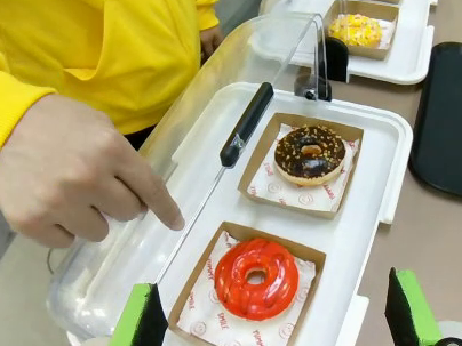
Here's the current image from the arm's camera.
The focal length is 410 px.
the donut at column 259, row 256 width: 3.5 inches
